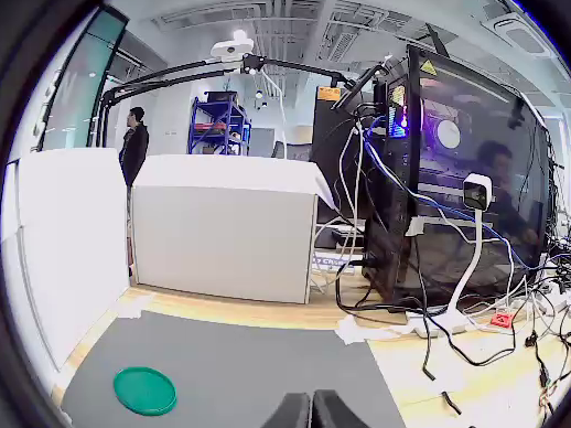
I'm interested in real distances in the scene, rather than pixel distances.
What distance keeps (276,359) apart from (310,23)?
419.1 centimetres

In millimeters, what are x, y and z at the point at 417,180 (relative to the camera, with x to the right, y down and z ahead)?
(210, -57, 467)

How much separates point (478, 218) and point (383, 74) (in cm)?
33.4

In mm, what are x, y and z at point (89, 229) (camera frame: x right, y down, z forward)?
(-303, 19, 365)

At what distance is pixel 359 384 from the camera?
0.304 meters

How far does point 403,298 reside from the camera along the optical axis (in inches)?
19.56

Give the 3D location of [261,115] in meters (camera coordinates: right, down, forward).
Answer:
(-0.419, -1.667, 5.019)

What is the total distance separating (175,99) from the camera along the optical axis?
4.569 metres

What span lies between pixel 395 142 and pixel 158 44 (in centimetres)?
401.7

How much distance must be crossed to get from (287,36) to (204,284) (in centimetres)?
454.2

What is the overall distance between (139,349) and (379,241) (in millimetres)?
481

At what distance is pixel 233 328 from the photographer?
429 millimetres

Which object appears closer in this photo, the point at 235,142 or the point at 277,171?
the point at 277,171

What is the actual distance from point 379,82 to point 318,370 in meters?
0.554

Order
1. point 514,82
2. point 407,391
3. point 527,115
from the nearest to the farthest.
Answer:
1. point 407,391
2. point 527,115
3. point 514,82

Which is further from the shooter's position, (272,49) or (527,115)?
(272,49)

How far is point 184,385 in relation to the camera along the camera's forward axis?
0.276 meters

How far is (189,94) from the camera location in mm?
4605

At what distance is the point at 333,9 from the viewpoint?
261.7cm

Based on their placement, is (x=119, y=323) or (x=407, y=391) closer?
(x=407, y=391)

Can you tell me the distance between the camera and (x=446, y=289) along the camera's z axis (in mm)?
507

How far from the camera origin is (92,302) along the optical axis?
1.160ft

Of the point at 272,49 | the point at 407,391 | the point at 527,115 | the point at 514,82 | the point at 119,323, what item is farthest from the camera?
the point at 272,49
